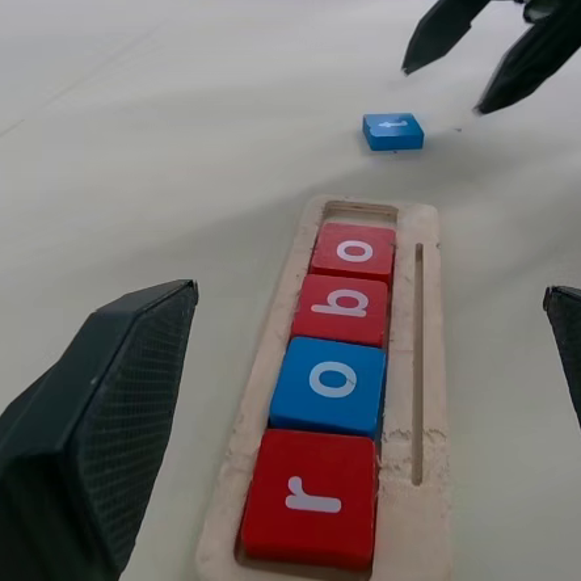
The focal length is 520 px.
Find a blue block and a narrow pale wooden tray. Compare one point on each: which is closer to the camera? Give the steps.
Blue block: pixel (331, 380), depth: about 14.3 cm
Narrow pale wooden tray: pixel (412, 551), depth: about 11.3 cm
Comparison: 11.3 < 14.3
Closer: narrow pale wooden tray
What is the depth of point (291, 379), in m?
0.14
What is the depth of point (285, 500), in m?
0.12
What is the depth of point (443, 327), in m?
0.18
